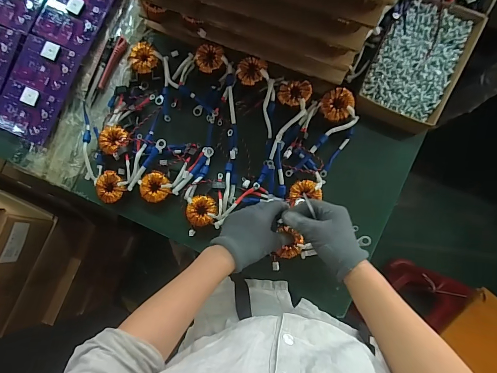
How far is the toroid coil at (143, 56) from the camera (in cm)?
60.3
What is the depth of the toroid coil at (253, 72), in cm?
56.8
